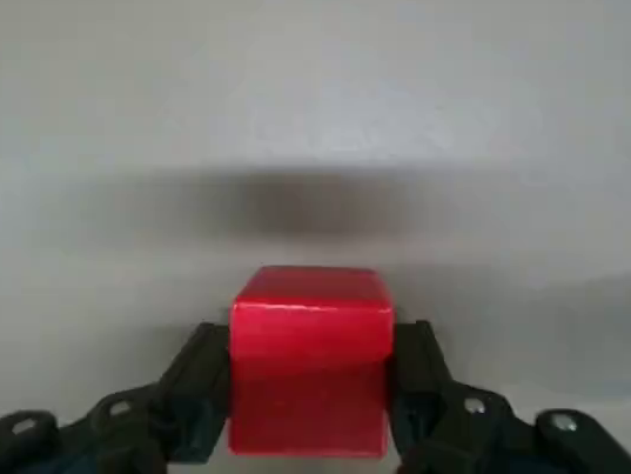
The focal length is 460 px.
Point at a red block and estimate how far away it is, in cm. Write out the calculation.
Position in the image: (309, 378)
Opposite edges: (231, 359), (386, 363)
Size in pixels = √((386 − 231)² + (363 − 359)²) = 155 px
Actual size ≈ 4.2 cm
Depth = focal length × actual size / size in pixels = 460 × 4.2 / 155 = 12.5 cm
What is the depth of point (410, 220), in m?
0.185
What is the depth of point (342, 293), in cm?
13.5
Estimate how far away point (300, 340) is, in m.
0.123
